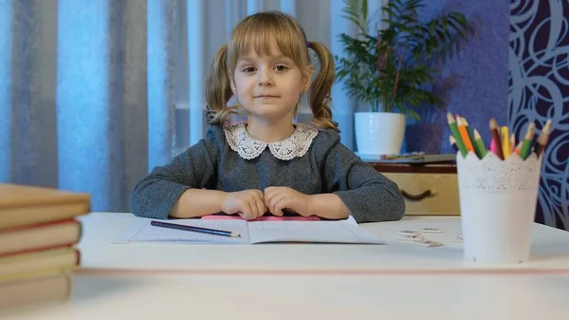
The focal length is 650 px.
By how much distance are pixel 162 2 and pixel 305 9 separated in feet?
2.13

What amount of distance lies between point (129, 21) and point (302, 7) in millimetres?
776

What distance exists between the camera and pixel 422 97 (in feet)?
9.09

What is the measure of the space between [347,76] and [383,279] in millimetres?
2285

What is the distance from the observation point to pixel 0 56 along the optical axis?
2.29 meters

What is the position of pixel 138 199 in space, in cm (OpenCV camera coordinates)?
(-28, 8, 126)

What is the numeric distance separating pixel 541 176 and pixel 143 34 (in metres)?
1.61

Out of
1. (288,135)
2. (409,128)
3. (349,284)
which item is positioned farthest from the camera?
(409,128)

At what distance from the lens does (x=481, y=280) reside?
0.68 metres

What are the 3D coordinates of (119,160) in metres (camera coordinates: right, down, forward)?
(-0.64, 0.00, 2.54)

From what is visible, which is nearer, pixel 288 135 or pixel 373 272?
pixel 373 272

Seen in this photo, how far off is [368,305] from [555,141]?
6.66ft

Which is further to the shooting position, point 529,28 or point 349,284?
point 529,28

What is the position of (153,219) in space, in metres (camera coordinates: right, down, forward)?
(-0.24, 0.11, 1.20)

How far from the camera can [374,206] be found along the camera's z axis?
4.05ft

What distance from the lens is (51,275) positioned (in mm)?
546

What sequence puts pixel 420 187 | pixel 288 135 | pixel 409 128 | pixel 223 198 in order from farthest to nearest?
1. pixel 409 128
2. pixel 420 187
3. pixel 288 135
4. pixel 223 198

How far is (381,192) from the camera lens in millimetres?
1296

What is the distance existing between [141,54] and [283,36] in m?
1.21

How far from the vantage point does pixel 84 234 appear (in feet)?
3.18

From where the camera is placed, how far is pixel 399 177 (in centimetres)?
230

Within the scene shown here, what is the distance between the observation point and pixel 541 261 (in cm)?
79

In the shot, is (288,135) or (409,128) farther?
(409,128)
